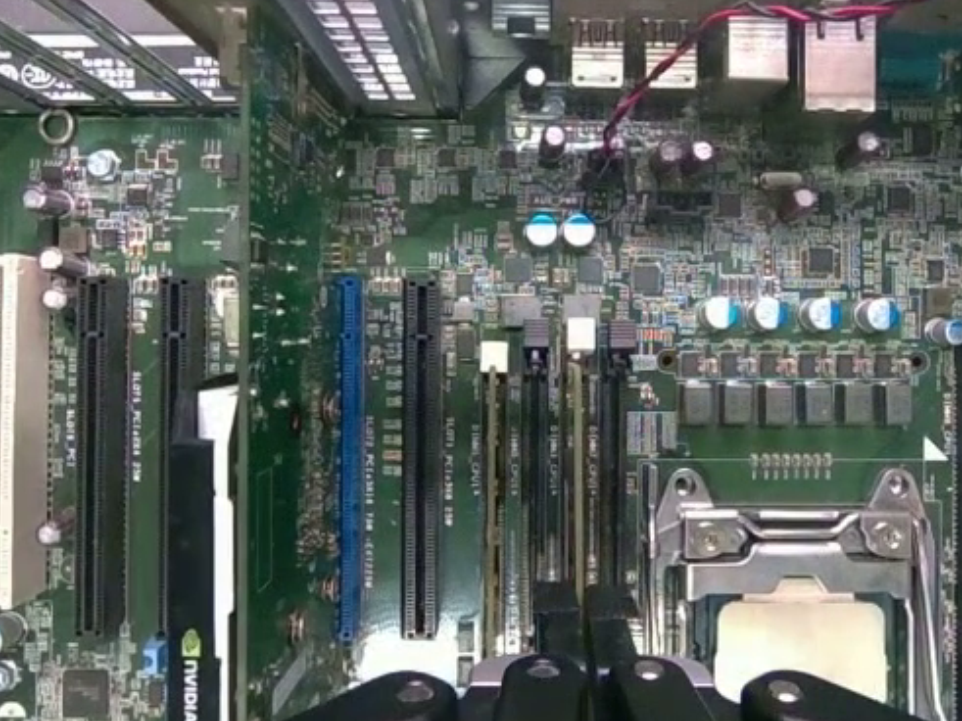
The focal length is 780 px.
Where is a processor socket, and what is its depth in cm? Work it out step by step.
Pixel: (810, 622)
Endpoints: (718, 638), (884, 638)
Size in pixels = 884 - 718 = 166 px
Actual size ≈ 4.2 cm
Distance from the camera = focal length × actual size / size in pixels = 780 × 4.2 / 166 = 19.7 cm
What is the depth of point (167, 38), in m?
0.155
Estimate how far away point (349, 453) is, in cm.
19.1
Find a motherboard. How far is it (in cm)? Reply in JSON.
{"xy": [788, 228], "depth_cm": 20.4}
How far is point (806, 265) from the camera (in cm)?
20.3
